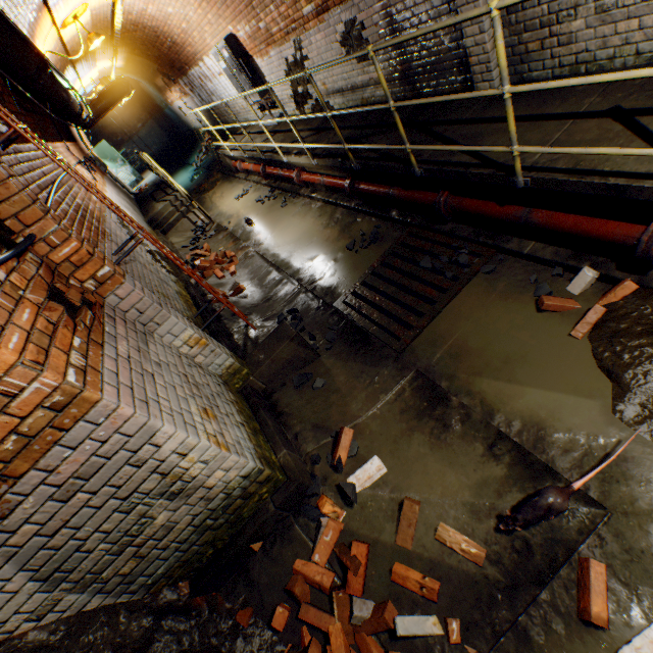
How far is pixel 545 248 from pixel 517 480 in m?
2.26

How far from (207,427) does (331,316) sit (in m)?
2.44

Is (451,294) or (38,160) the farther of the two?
(38,160)

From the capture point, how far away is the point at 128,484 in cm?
189

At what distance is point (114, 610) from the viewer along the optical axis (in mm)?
2211

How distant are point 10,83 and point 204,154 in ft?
40.0

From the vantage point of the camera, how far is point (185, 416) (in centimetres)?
212

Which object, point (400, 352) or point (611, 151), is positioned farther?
point (400, 352)

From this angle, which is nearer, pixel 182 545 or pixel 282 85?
pixel 182 545

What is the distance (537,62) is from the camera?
3.35 meters

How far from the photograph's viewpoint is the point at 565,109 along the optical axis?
298 cm

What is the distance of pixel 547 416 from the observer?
2.57 meters

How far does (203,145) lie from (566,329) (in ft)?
57.9

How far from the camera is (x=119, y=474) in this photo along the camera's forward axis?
1.84 m

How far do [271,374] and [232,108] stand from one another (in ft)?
35.4

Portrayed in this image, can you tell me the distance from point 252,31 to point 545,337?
7.80 meters

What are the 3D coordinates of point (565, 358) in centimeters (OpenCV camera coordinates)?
(200, 27, 273)

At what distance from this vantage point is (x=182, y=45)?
30.8 feet

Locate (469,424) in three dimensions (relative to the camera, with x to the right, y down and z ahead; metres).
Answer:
(1.19, 0.82, 2.70)

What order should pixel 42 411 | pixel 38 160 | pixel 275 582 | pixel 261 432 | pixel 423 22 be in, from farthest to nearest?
pixel 38 160 → pixel 423 22 → pixel 261 432 → pixel 275 582 → pixel 42 411

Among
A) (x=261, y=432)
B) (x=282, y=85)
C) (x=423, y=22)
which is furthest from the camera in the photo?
(x=282, y=85)

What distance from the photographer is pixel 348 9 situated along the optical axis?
4.52m

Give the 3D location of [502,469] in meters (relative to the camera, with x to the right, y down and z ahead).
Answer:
(1.30, 1.06, 2.40)
